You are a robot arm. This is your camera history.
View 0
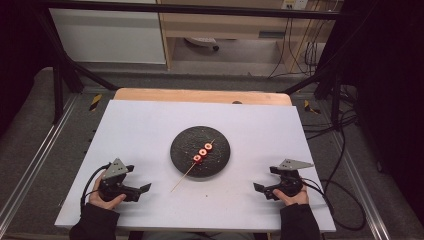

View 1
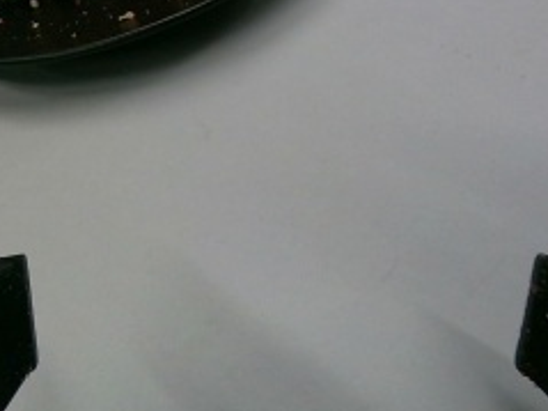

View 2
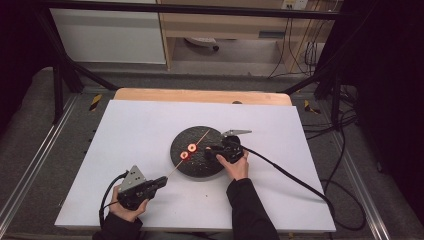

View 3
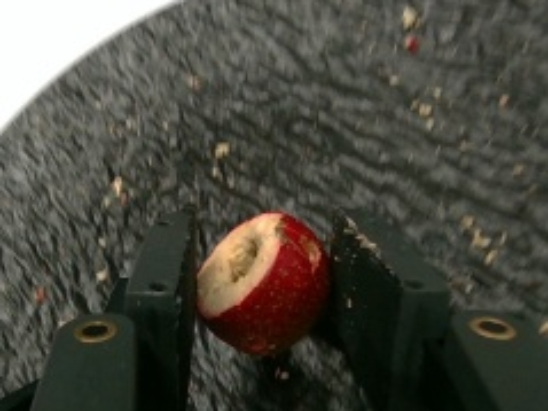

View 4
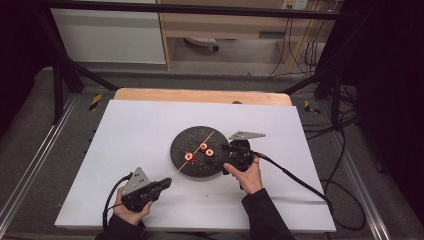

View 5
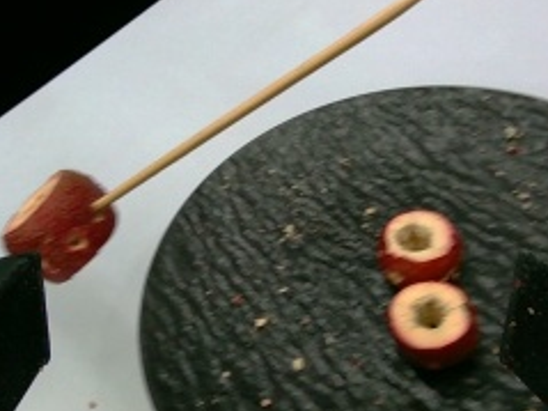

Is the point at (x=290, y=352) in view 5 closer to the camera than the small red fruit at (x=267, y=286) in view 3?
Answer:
No
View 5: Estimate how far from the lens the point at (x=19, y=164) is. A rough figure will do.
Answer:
39 cm
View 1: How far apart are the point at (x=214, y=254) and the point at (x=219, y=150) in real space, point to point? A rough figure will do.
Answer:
4 cm
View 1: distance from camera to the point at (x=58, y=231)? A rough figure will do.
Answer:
15 cm
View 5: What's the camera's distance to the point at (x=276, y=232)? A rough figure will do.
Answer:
24 cm
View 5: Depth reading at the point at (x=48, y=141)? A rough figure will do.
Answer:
40 cm
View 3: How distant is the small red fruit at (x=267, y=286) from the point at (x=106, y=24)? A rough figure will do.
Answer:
21 cm
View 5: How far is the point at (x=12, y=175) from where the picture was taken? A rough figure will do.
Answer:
38 cm
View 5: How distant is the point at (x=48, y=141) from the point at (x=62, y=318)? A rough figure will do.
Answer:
19 cm
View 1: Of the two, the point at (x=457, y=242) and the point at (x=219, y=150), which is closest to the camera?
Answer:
The point at (x=457, y=242)
